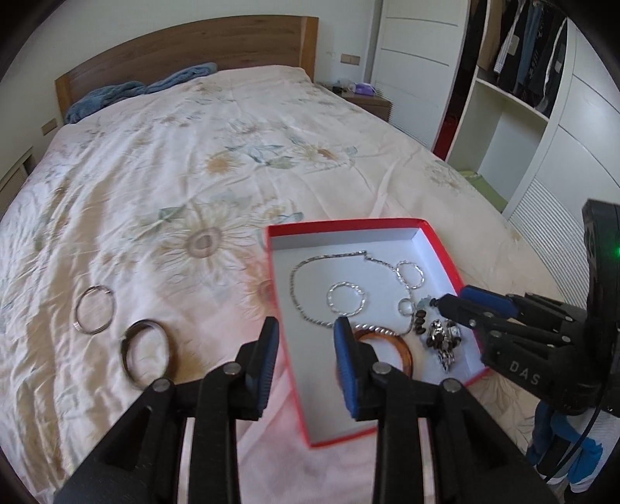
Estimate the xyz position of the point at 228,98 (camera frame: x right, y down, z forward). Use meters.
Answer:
(-0.314, -0.651, 0.756)

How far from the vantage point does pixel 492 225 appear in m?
0.327

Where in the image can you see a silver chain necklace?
(304, 315)

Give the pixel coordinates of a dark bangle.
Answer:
[146, 353]

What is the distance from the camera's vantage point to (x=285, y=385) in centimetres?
18.7

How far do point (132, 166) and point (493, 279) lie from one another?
70.2cm

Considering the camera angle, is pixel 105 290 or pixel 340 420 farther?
pixel 105 290

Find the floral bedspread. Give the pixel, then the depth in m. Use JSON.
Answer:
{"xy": [202, 163], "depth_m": 0.391}

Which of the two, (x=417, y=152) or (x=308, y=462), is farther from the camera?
(x=417, y=152)

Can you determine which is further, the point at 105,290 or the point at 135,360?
the point at 105,290

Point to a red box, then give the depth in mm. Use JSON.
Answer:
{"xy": [345, 226], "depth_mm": 260}

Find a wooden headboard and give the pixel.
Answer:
(186, 50)

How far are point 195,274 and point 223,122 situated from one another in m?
0.521

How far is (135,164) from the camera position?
1.285 feet

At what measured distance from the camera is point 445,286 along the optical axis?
0.832 ft

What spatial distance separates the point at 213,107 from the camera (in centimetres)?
66.0

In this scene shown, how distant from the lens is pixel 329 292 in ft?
0.789

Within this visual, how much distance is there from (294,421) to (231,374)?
0.134m

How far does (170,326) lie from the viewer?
0.201 meters

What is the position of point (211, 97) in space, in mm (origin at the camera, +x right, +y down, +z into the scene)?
(-396, -680, 760)

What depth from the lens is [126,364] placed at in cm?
17.4

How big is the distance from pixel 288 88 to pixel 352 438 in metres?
1.202

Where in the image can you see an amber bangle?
(403, 347)
